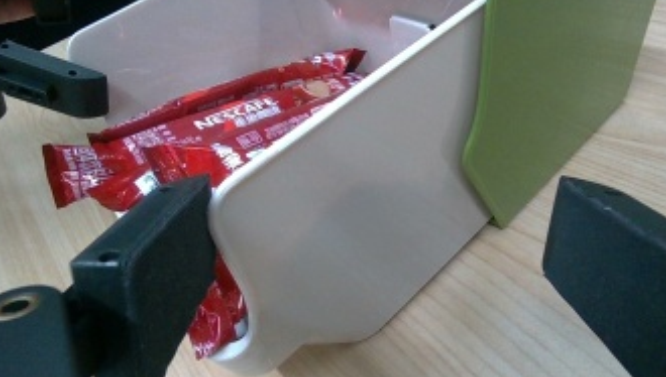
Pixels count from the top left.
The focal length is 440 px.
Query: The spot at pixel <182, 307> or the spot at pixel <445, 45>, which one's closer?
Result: The spot at pixel <182, 307>.
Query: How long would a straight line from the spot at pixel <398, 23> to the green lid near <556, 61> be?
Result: Approx. 8.0 cm.
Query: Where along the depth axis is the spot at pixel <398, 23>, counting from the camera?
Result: Approx. 21.0 cm.
